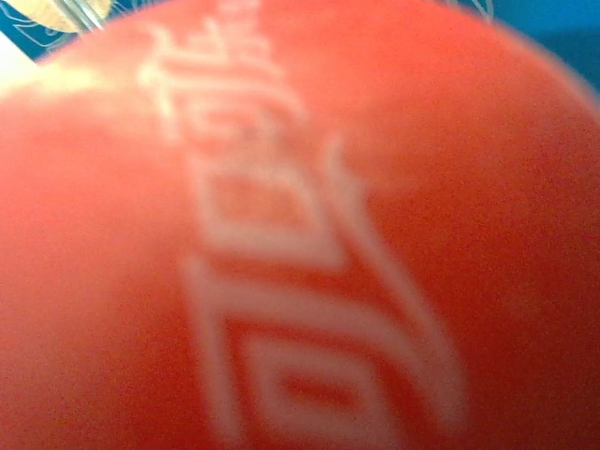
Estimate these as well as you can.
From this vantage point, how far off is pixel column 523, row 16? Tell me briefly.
Pixel column 523, row 16 sits 14.4 inches from the camera.
